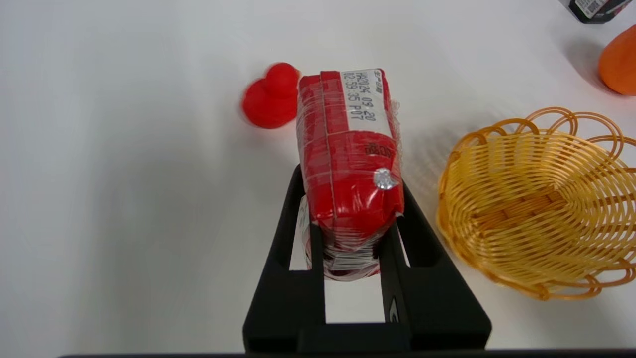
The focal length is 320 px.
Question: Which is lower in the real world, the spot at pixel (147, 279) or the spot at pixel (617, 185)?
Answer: spot at pixel (147, 279)

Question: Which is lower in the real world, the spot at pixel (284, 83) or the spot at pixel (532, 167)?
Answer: spot at pixel (532, 167)

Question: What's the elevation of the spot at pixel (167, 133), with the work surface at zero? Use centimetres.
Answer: 0.0

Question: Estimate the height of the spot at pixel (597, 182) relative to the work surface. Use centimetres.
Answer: 2.7

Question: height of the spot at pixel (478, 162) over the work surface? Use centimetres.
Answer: 2.7

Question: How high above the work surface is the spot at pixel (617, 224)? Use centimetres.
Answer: 3.1

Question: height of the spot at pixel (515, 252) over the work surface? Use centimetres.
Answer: 1.6

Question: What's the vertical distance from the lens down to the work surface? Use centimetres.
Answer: 21.5

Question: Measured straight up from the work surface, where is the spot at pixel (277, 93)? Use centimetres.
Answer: 2.8

